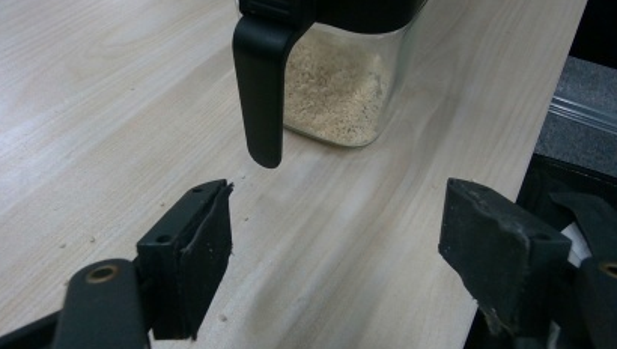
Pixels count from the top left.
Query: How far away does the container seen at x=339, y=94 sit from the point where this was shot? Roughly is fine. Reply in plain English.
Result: The distance from the camera to the container seen at x=339, y=94 is 142 millimetres.
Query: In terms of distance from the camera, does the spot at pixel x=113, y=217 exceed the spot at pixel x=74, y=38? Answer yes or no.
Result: No
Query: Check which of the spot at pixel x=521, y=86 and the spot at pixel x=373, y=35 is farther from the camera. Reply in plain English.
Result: Of the spot at pixel x=521, y=86 and the spot at pixel x=373, y=35, the camera is farther from the spot at pixel x=521, y=86.
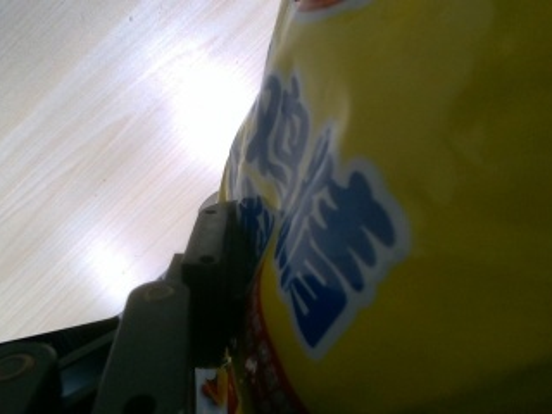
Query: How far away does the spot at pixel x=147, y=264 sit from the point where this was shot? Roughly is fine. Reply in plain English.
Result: The distance from the camera to the spot at pixel x=147, y=264 is 396 millimetres.
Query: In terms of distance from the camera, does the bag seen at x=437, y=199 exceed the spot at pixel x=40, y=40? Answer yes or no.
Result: No
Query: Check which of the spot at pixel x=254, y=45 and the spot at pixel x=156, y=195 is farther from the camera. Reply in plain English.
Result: Of the spot at pixel x=254, y=45 and the spot at pixel x=156, y=195, the camera is farther from the spot at pixel x=156, y=195.
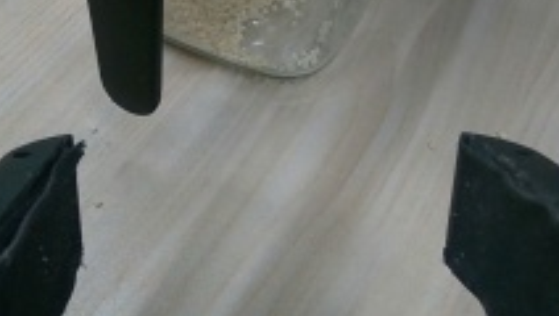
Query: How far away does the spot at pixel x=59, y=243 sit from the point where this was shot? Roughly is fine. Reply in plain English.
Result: The distance from the camera to the spot at pixel x=59, y=243 is 84 millimetres.
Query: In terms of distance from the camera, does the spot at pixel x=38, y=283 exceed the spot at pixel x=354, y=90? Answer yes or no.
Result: No
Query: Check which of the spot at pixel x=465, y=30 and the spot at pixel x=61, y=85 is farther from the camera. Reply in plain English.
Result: Of the spot at pixel x=465, y=30 and the spot at pixel x=61, y=85, the camera is farther from the spot at pixel x=465, y=30.
